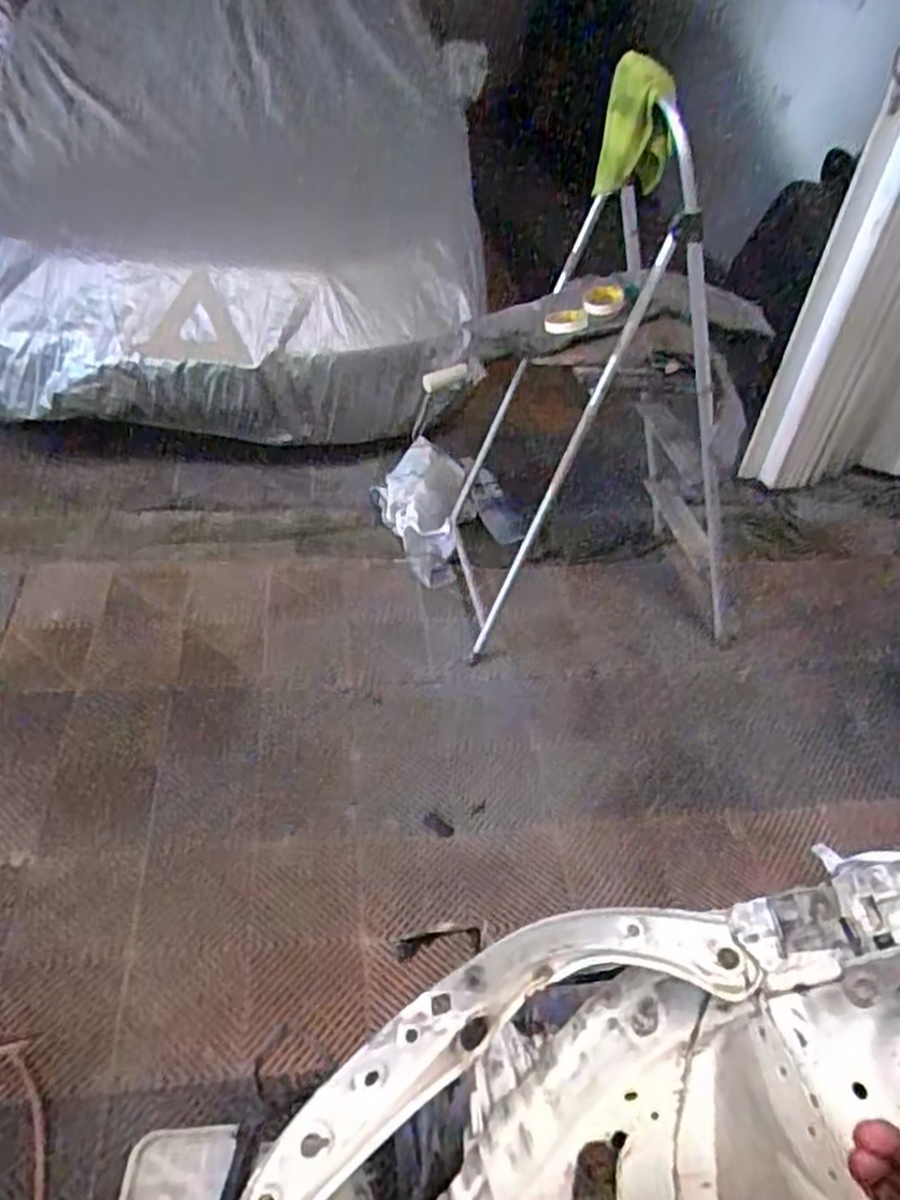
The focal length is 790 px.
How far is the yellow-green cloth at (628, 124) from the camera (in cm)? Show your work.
Endpoints: (635, 50), (610, 195)
Physical span ~ 26.9 cm
Span in pixels = sqrt((635 - 610)**2 + (195 - 50)**2) = 147 px
Distance = focal length * physical span / span in pixels = 790 * 26.9 / 147 = 144.6 cm
